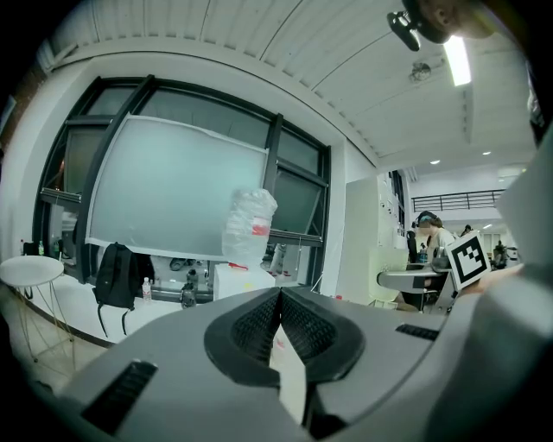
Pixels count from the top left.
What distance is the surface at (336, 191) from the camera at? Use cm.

167 centimeters

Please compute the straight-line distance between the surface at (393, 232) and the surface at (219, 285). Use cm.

203 centimeters

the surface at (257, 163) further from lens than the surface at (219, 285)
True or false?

true

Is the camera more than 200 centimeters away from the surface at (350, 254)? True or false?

false

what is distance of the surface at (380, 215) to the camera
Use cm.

117 centimeters

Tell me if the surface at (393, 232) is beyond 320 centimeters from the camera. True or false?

false

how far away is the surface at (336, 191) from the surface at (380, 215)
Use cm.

67 centimeters

